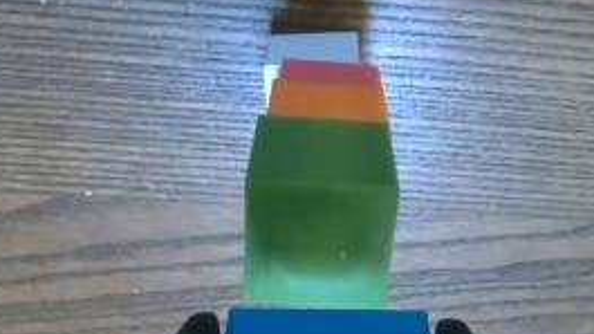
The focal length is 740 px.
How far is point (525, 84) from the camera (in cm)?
22.5
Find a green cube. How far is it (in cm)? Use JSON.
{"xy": [321, 184], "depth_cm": 12.7}
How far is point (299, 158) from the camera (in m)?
0.134
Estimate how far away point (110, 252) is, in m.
0.250
